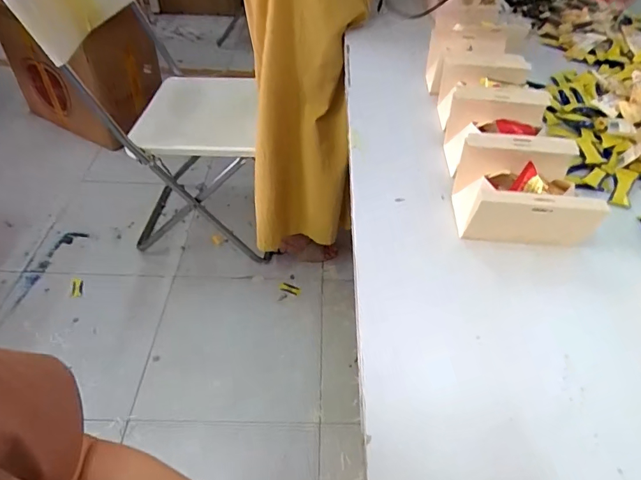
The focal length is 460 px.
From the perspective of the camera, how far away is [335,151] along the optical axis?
44.20 inches

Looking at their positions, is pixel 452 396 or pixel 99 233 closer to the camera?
pixel 452 396

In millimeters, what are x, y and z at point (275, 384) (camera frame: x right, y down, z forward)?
(-113, 360, 1142)

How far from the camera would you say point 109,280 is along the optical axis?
1332 mm

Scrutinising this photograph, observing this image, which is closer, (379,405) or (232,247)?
(379,405)

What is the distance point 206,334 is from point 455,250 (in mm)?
909

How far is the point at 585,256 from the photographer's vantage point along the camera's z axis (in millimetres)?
499

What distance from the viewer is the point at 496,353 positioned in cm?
40.8

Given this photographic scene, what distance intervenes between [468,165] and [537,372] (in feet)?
0.802

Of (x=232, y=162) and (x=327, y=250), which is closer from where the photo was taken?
(x=232, y=162)

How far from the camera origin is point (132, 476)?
316 millimetres

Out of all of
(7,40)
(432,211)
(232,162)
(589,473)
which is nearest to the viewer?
(589,473)

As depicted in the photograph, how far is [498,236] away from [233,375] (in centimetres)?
85.4

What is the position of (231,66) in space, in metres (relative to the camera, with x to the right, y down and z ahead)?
(-0.468, -0.916, 2.460)

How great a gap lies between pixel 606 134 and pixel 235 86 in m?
1.027

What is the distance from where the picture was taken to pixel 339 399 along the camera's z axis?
3.587 feet

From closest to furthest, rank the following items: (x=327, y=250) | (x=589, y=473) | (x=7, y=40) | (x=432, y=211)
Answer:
1. (x=589, y=473)
2. (x=432, y=211)
3. (x=327, y=250)
4. (x=7, y=40)

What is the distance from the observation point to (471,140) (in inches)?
20.63

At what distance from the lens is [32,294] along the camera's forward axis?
128.8cm

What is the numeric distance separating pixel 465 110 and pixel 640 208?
9.64 inches

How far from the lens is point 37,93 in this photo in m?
1.723

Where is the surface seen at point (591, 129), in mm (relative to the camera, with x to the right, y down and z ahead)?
(390, -158, 655)

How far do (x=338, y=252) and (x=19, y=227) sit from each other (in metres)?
0.993
